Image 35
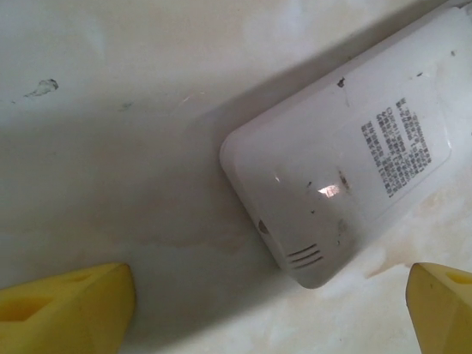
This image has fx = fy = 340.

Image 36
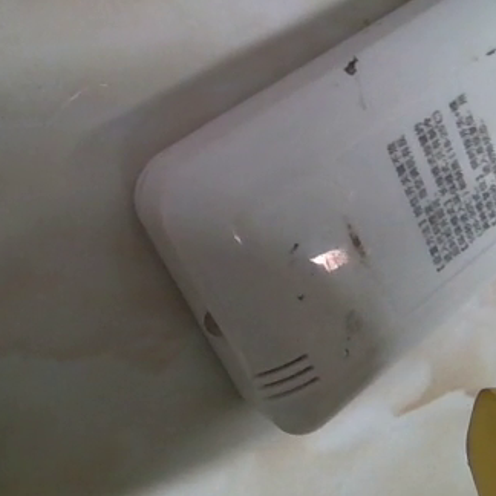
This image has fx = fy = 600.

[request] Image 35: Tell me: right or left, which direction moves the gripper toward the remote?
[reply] right
